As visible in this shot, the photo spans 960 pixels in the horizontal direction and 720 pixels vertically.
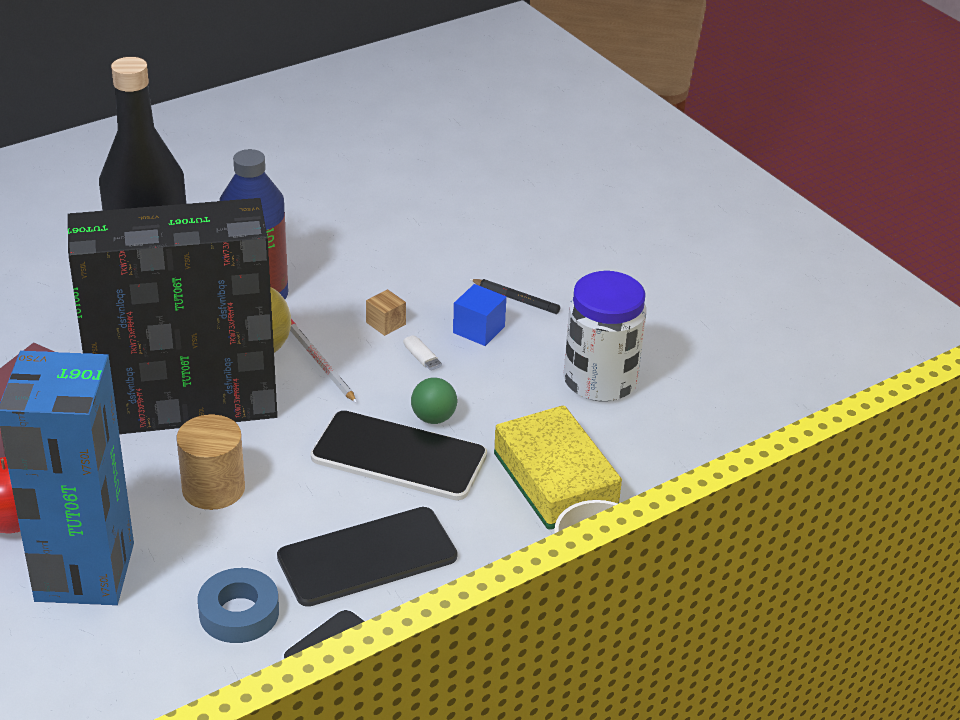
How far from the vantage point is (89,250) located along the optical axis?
1.39 m

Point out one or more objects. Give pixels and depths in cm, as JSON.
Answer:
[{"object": "box", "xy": [67, 476], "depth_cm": 126.6}, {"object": "pencil", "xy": [518, 295], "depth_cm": 168.8}]

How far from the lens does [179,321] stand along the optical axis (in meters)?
1.45

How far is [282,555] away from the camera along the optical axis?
1.40 m

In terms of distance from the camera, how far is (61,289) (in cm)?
168.3

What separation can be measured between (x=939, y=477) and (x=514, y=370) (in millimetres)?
627

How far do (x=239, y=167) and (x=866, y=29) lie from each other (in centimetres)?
294.3

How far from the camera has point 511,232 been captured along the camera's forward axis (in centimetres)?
178.9

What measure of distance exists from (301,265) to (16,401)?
0.54 meters

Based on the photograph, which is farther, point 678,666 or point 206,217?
point 206,217

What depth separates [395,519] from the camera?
1433 mm

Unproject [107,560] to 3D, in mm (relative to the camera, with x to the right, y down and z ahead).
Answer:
(-295, 159, 1323)

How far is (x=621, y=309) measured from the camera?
4.952 feet

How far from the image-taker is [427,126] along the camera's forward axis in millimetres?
1951

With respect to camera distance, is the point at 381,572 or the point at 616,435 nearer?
the point at 381,572

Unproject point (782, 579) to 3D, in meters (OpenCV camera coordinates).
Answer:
(0.180, 0.131, 0.993)

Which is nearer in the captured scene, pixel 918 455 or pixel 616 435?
pixel 918 455

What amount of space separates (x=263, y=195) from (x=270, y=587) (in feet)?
1.39
